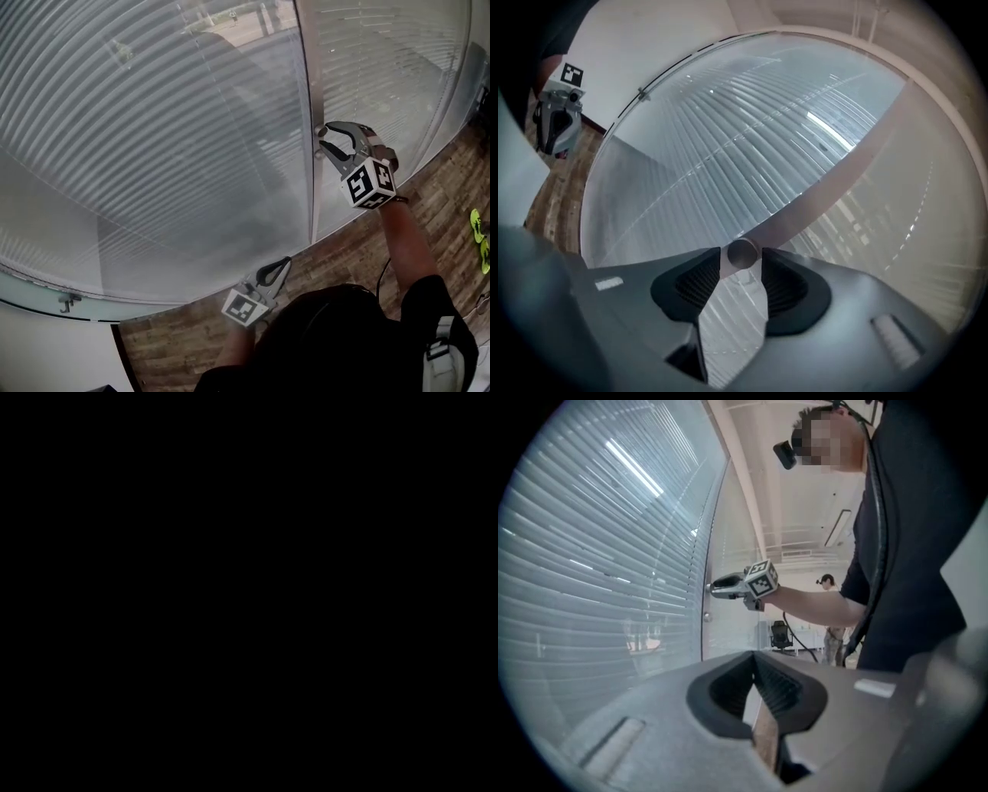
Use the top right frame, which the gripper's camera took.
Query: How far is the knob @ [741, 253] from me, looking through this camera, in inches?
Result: The depth of the knob @ [741, 253] is 4 in.
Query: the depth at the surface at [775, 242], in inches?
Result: The surface at [775, 242] appears at a camera distance of 5 in.
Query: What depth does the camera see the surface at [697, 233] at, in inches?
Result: The z-distance from the camera to the surface at [697, 233] is 7 in.
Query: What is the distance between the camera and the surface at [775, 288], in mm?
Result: The camera is separated from the surface at [775, 288] by 68 mm.
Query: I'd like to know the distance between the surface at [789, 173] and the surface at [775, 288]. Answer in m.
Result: Going straight from the surface at [789, 173] to the surface at [775, 288] covers 0.14 m.
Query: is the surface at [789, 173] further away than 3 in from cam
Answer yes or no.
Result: yes
